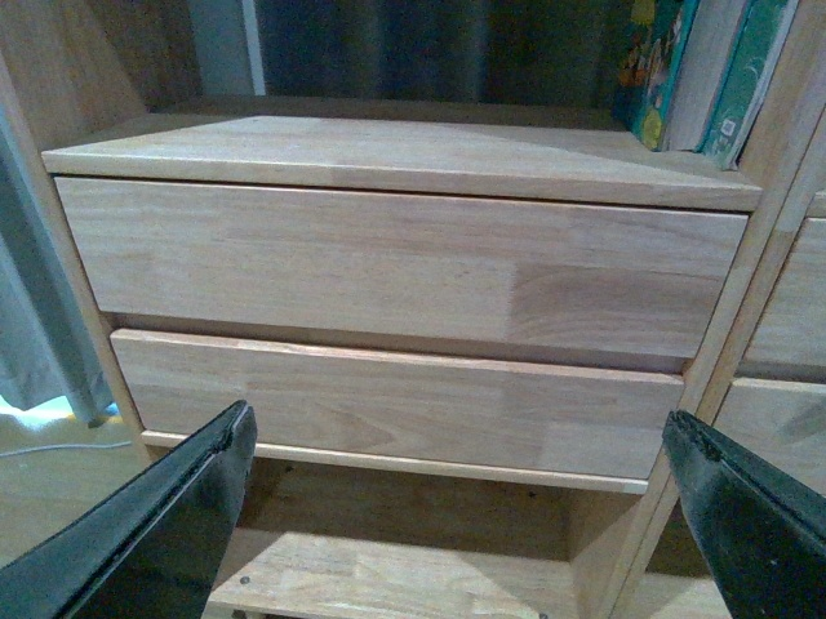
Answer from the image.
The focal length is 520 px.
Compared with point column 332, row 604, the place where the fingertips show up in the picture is higher.
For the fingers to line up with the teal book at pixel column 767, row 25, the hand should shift 24 centimetres to the right.
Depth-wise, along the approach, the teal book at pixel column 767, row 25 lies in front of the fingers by 33 centimetres.
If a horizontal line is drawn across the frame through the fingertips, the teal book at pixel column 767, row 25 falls above it.
